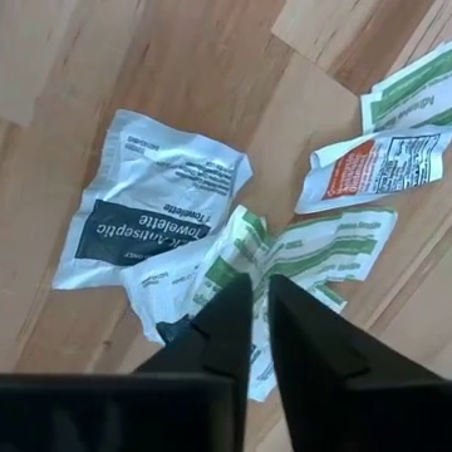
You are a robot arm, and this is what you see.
Question: right shift needed to reach the crumpled green-and-white packet near column 305, row 251? Answer yes or no.
Answer: Yes

